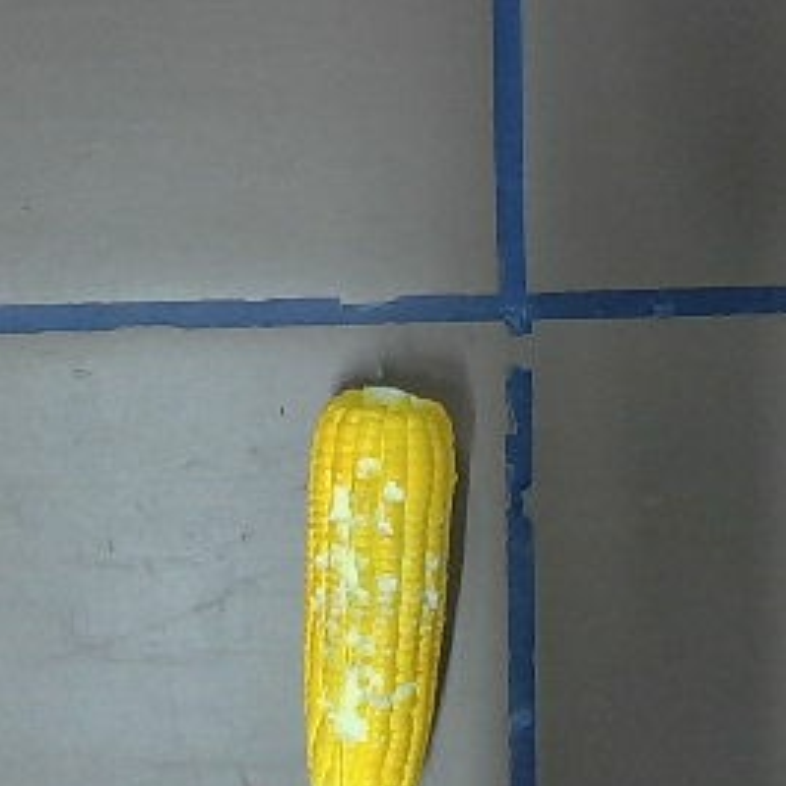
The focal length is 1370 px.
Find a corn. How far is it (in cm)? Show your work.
Pixel: (385, 441)
Edges: (308, 635), (441, 643)
Apparent size = sqrt((441 - 308)^2 + (643 - 635)^2) = 133 px
Actual size: about 4.5 cm
Depth = focal length * actual size / apparent size = 1370 * 4.5 / 133 = 46.4 cm
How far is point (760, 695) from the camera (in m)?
0.50
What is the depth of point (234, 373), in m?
0.49
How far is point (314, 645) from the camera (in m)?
0.46
